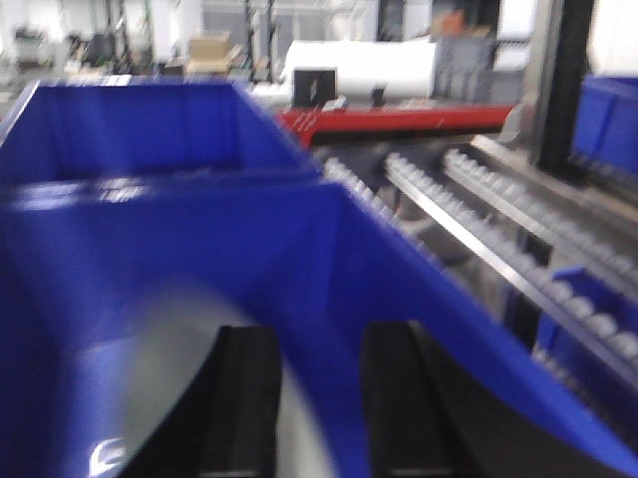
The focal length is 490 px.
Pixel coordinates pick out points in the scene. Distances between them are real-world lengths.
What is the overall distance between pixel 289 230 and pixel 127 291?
0.579 feet

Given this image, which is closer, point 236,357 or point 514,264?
point 236,357

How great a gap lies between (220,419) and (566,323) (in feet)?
2.033

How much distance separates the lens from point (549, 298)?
66.7 centimetres

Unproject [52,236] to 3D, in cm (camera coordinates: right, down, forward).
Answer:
(-24.6, 1.2, 45.7)

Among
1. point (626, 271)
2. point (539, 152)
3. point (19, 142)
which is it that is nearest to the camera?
point (19, 142)

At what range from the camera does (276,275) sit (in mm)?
548

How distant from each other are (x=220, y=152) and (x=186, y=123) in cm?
7.9

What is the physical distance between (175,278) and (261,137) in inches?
12.93

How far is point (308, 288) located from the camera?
0.569 m

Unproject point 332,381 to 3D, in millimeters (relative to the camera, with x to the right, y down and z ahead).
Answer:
(14, 157, 487)

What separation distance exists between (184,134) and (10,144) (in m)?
0.364

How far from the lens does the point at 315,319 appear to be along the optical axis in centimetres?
58.2

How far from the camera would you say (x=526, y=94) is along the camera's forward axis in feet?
3.194

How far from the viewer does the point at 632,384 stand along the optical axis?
52.3 centimetres

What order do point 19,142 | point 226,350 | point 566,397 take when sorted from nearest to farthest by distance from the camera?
point 226,350, point 566,397, point 19,142

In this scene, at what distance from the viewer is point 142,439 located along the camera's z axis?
0.323 m

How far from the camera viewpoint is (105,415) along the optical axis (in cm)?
43.4

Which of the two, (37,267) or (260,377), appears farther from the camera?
(37,267)

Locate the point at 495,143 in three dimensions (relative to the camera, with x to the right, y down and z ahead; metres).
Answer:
(0.397, -0.178, 1.105)

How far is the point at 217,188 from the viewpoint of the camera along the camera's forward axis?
1.627ft

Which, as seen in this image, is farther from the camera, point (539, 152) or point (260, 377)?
point (539, 152)
